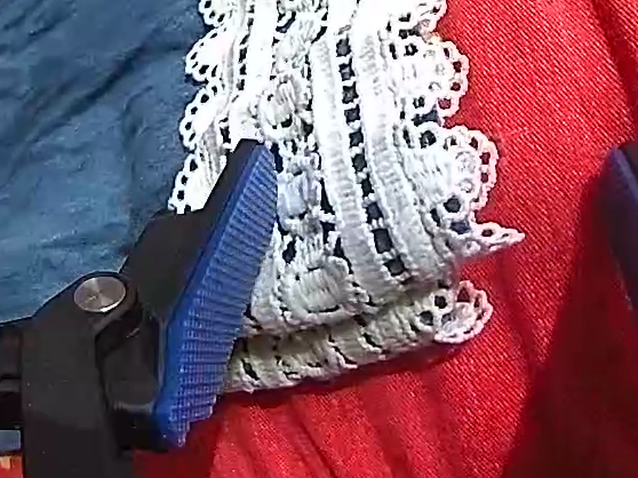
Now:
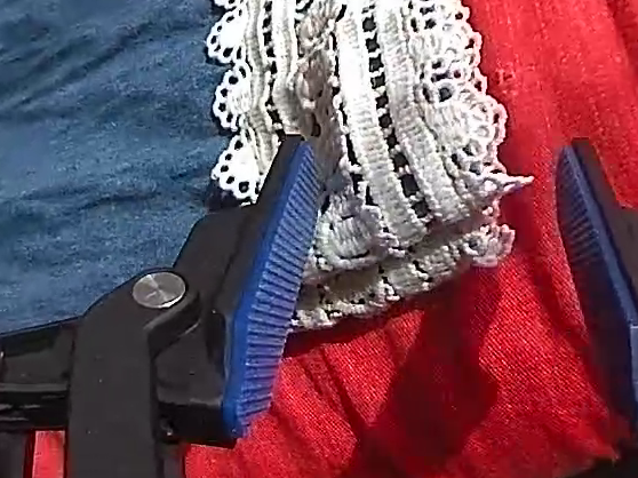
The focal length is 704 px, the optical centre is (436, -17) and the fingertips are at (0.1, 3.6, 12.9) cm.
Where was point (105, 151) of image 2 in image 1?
[117, 187]
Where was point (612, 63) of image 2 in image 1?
[614, 123]
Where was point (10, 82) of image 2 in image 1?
[28, 122]
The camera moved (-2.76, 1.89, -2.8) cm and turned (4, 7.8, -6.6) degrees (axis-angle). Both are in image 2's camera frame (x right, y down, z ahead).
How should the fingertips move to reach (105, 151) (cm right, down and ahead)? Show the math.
In image 1: (117, 187)
Lens distortion: too large to triangulate
Estimated depth ≈ 17.7 cm
Right of the camera ≈ -9.2 cm
Down from the camera ≈ 4.7 cm
From the fingertips = (right, down, depth) - fingertips = (-9.2, 4.7, 17.7) - (0.1, 3.6, 12.9) = (-9.3, 1.1, 4.8) cm
If I closed now, would that point be between the fingertips? no
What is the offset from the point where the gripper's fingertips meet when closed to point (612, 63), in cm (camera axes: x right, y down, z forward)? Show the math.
In image 1: (614, 123)
Lens distortion: small
With the camera's turn undone = (614, 123) rotated by (-4, -7.8, 6.6) degrees = (497, 185)
Shift in y = 185 - 63 = 122 px
Pixels from centre = 185 - (-17) = 202 px
Depth = (focal length * move down - pixels from centre * move ahead) / shift = (704 * 1.89 - 202 * (-2.8)) / 122 = (1330.56 - (-565.6)) / 122 = 1896.16 / 122 = 15.5 cm
Right of the camera = (x - centre x) * depth / focal length = (612 - 436) * 15.5 / 704 = 3.9 cm
Down from the camera = (y - centre y) * depth / focal length = (63 - (-17)) * 15.5 / 704 = 1.8 cm
From the fingertips = (right, down, depth) - fingertips = (3.9, 1.8, 15.5) - (0.1, 3.6, 12.9) = (3.8, -1.8, 2.6) cm
If I closed now, would that point be between the fingertips? no
